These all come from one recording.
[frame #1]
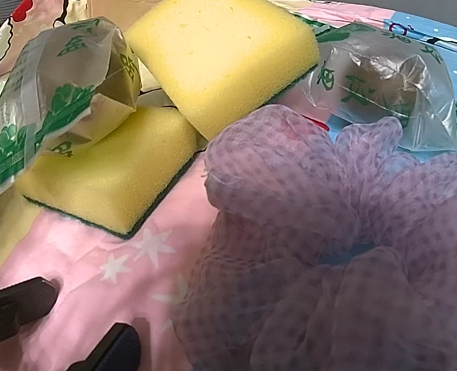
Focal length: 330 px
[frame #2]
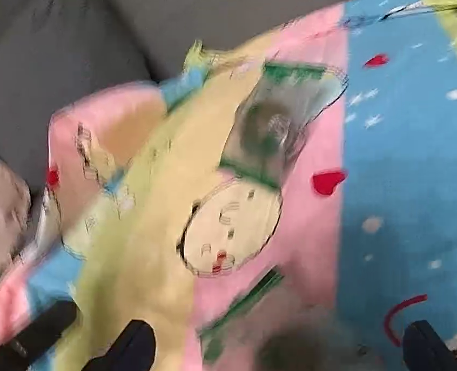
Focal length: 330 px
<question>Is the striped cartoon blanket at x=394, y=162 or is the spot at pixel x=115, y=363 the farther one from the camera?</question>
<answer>the striped cartoon blanket at x=394, y=162</answer>
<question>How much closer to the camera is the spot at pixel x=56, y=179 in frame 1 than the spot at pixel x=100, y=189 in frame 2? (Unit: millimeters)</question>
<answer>369 millimetres</answer>
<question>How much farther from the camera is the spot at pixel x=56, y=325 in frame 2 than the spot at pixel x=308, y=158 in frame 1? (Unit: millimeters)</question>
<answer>32 millimetres</answer>
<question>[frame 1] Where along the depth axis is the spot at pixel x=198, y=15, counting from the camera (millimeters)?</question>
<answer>approximately 148 millimetres</answer>
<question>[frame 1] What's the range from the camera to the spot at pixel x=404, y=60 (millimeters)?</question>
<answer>approximately 134 millimetres</answer>
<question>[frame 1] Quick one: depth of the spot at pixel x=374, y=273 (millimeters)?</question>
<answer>approximately 68 millimetres</answer>
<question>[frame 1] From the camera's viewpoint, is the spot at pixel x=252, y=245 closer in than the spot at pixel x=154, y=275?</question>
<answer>yes</answer>
